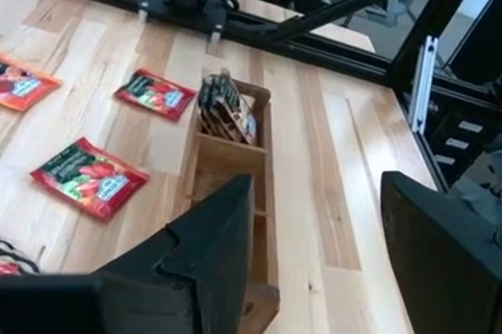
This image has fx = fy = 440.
Horizontally in the frame, is the hand to the right or left of the red tea sachet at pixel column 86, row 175?
Answer:
Right
Which side of the image would the wooden tray at pixel column 220, row 159 move toward on its way to the red tea sachet, the left or the right?
Answer:
Left
Would the gripper's fingertips pass the red tea sachet on a forward move of 42 cm? Reply YES or NO.
Answer:
YES
